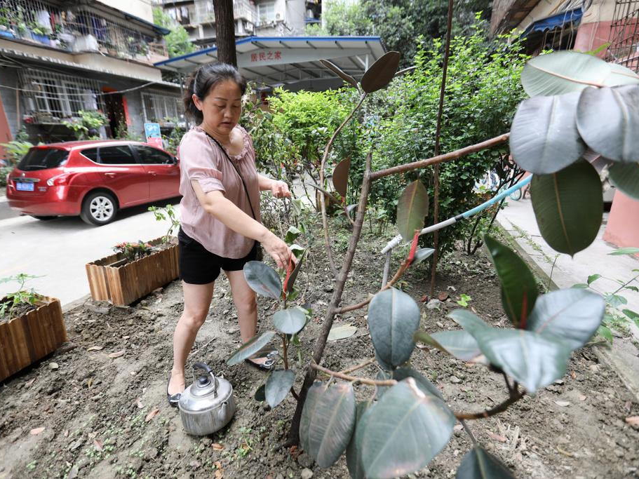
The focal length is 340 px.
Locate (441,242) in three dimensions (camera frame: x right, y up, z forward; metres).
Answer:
(0.98, -0.02, 2.77)

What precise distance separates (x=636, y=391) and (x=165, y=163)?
23.7 ft

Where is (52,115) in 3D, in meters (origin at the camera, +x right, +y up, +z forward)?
(-8.33, 3.87, 10.25)

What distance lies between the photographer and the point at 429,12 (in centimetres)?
1601

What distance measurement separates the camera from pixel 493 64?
2502 millimetres

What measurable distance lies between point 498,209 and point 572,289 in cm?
242

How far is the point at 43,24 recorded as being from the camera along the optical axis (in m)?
10.5

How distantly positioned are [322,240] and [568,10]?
220 inches

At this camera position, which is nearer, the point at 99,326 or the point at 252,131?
the point at 99,326

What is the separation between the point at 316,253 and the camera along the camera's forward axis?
11.3 feet

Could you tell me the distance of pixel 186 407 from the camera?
1.40 meters

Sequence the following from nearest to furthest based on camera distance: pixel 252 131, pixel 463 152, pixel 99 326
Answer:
1. pixel 463 152
2. pixel 99 326
3. pixel 252 131

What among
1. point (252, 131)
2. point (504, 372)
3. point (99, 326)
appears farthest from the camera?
point (252, 131)

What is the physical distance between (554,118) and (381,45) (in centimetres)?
1064

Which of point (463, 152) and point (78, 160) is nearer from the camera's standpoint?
point (463, 152)

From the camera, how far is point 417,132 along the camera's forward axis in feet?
8.51

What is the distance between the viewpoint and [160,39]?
49.5ft

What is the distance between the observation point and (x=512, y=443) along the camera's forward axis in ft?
4.69

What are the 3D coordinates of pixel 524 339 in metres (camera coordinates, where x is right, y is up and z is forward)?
(0.30, -0.15, 0.51)

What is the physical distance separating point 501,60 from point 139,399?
321 cm

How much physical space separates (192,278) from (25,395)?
1.10 metres

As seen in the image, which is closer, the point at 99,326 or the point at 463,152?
the point at 463,152

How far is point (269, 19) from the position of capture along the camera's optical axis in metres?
28.0
